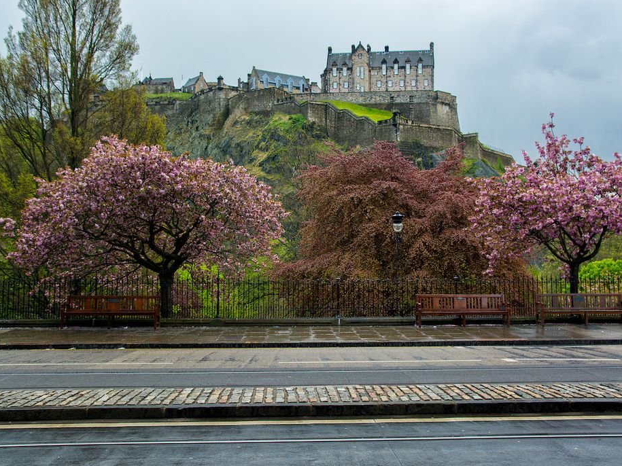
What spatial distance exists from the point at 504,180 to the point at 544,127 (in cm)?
364

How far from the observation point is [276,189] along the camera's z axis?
2373 inches

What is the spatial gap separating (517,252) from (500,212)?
1.82m

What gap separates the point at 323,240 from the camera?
2443 centimetres

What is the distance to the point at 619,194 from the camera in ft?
56.6

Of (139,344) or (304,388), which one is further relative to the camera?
(139,344)

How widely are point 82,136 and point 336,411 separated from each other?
20.8 m

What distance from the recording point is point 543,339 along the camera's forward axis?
44.3 ft

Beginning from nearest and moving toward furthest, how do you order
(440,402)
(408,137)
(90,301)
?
(440,402) → (90,301) → (408,137)

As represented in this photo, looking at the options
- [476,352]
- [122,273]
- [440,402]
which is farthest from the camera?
[122,273]

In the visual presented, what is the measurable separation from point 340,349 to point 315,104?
214 feet

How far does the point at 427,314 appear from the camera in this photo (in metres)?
16.6

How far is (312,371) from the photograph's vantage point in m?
9.40

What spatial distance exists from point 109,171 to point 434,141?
60589 millimetres

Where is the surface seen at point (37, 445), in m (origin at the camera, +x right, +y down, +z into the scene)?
(-2.80, 2.18, 5.45)

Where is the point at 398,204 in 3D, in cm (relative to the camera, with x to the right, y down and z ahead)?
(388, -128, 2313)

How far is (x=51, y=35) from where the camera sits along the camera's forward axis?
77.0ft

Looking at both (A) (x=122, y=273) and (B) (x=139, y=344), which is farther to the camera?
(A) (x=122, y=273)

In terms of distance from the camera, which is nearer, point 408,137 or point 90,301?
point 90,301

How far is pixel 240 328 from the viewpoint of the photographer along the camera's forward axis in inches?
651

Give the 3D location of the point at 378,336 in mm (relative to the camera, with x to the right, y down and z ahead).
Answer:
(1857, 2856, 14432)

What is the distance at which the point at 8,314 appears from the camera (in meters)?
19.5

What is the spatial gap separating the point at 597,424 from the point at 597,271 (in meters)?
41.9
